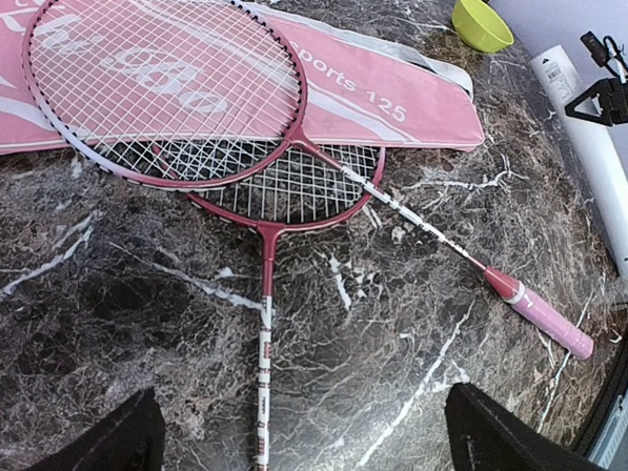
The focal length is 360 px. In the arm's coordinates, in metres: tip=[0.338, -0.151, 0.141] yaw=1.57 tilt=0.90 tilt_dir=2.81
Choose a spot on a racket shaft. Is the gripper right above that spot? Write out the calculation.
Racket shaft: at (263, 366)
Spot straight below the gripper: (228, 388)
Offset right in the picture ≈ 0.018 m
Offset up in the picture ≈ 0.015 m
Picture right, in the arm's axes = (cos(yaw), sin(yaw)) = (cos(1.57), sin(1.57)) = (0.001, 1.000)
Picture up, in the arm's axes = (-sin(yaw), cos(yaw)) = (-1.000, 0.001)
Move = offset right × picture right + offset up × picture up = 0.018 × (0.001, 1.000) + 0.015 × (-1.000, 0.001) = (-0.015, 0.018) m
New position = tip + move = (0.338, -0.151) + (-0.015, 0.018) = (0.323, -0.133) m
Distance to move = √((-0.015)² + 0.018²) = 0.023 m
Lined up (within 0.02 m)? 0.023 ≥ 0.02, so no
